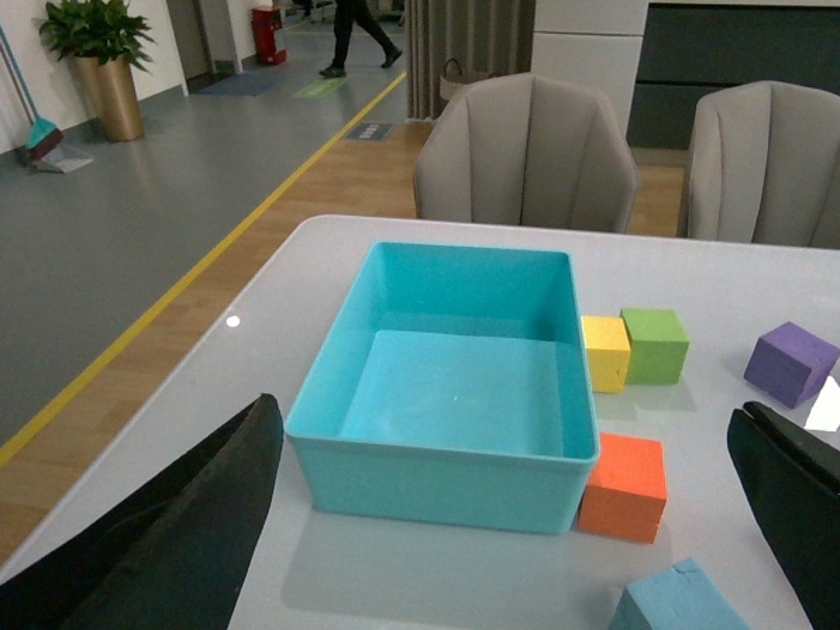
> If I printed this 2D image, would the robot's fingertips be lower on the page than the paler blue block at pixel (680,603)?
no
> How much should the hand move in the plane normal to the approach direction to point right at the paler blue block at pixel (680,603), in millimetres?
right: 139mm, down: 279mm
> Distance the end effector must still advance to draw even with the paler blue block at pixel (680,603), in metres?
0.135m
